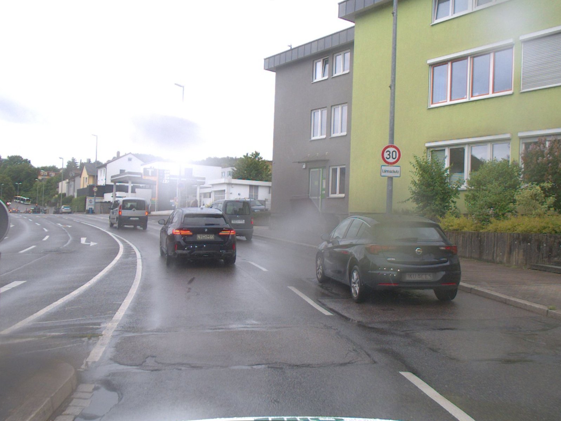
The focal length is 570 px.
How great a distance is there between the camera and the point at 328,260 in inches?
476

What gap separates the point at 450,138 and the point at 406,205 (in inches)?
128

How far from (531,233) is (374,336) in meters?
7.79

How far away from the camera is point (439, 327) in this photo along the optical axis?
864 centimetres

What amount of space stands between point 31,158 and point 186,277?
31.2 ft

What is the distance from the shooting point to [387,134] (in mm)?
24848

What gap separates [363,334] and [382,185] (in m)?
16.7

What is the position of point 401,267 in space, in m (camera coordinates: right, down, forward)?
(1.88, 0.85, 8.83)

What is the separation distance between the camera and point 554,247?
14.3 meters

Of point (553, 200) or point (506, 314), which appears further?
point (553, 200)

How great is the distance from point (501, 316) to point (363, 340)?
2.09 meters

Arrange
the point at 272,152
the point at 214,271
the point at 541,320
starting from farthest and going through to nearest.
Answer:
the point at 272,152 > the point at 214,271 > the point at 541,320

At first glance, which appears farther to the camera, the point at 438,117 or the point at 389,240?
the point at 438,117

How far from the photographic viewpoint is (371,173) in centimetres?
2546

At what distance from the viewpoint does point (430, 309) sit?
8849mm

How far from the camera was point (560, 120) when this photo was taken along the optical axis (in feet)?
61.4

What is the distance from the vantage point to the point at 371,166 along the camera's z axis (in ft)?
83.7

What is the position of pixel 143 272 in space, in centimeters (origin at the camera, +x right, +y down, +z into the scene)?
(-331, 144, 1370)

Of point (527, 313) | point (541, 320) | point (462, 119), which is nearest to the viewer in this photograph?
point (541, 320)

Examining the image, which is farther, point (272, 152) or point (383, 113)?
point (272, 152)

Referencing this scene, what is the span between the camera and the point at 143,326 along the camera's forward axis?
7.46 m

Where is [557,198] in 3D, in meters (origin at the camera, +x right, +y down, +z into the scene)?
(7.92, -0.32, 16.35)

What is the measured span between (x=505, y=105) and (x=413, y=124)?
4146 millimetres
